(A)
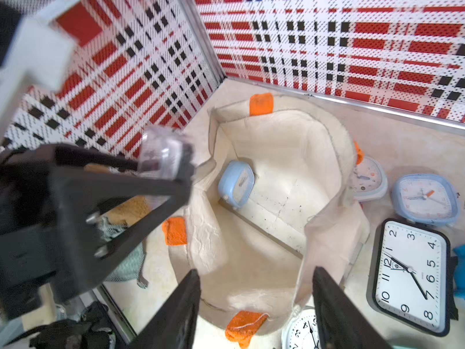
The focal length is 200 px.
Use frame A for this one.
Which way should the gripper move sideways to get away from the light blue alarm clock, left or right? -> left
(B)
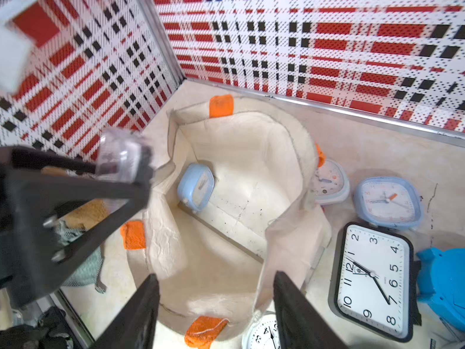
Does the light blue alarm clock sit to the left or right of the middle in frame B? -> right
